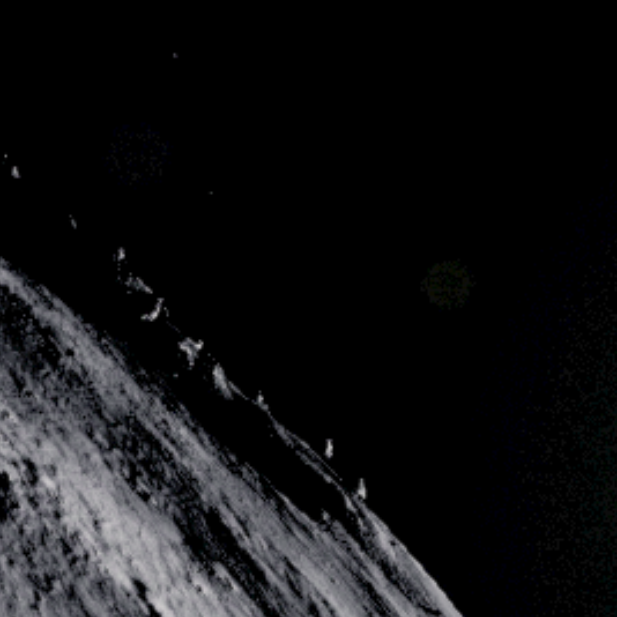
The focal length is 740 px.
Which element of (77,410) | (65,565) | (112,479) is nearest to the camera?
(65,565)

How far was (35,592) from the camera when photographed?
13.2 m

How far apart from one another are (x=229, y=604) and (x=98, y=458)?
7271 millimetres

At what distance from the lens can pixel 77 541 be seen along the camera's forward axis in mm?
17831

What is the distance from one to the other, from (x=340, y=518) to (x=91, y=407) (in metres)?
36.0

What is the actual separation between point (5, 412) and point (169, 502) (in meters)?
9.08

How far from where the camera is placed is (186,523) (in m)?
29.9

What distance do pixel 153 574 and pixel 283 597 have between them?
12643 mm

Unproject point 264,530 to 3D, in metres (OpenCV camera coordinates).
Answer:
(-2.36, 11.58, 40.94)

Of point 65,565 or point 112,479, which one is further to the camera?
point 112,479

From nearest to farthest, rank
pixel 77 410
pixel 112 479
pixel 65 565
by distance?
pixel 65 565 < pixel 112 479 < pixel 77 410

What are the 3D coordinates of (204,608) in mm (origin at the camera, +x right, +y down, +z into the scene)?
(-2917, 8253, 21731)

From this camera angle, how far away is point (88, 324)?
55411mm

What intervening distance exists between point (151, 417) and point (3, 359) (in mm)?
14100

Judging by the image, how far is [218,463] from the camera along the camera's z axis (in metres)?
47.8

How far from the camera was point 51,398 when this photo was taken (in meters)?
30.4

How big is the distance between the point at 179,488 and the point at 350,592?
1667cm

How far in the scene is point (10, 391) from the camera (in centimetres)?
2677

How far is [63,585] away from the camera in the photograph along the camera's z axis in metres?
14.6

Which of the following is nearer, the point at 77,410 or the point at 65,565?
the point at 65,565

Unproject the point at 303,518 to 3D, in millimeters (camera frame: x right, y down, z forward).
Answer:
(-370, 14985, 55831)

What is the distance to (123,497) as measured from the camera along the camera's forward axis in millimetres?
26032
